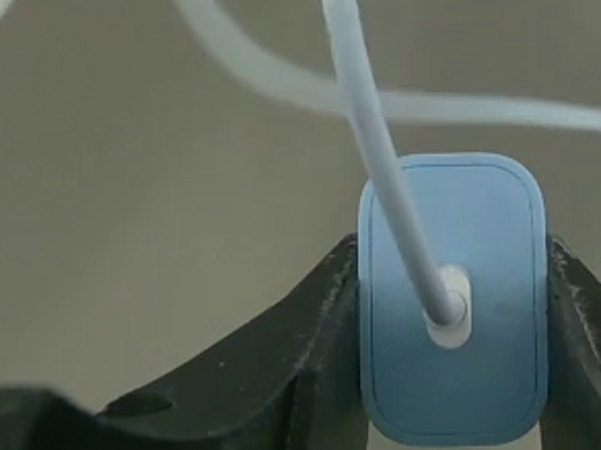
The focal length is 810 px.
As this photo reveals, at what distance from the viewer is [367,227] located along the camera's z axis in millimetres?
124

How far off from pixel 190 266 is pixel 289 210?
43 mm

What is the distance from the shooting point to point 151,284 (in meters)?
0.329

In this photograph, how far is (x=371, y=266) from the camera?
0.403 feet

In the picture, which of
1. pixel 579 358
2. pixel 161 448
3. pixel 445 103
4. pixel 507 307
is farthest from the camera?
pixel 445 103

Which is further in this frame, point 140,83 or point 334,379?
point 140,83

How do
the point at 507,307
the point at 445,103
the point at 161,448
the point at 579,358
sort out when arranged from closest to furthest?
the point at 161,448
the point at 579,358
the point at 507,307
the point at 445,103

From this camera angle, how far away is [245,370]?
89mm

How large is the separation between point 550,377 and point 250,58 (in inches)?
9.27

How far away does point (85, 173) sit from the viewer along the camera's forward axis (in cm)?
33.2

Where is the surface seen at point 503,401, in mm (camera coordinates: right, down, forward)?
(29, 26, 116)

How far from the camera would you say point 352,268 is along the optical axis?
12.7cm

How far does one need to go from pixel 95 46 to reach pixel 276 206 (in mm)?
96

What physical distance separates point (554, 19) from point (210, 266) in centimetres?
17.0

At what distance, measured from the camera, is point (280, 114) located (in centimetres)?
32.4

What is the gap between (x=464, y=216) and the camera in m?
0.119

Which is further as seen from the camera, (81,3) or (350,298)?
(81,3)

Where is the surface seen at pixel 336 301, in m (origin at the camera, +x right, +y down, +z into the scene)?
(0.005, 0.010, 0.111)

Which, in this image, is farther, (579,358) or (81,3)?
(81,3)

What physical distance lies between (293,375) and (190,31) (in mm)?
261

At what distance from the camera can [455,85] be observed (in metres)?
0.317

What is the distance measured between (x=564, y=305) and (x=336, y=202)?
0.717 feet

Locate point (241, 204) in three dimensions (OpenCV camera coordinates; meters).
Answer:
(-0.022, -0.008, 0.326)
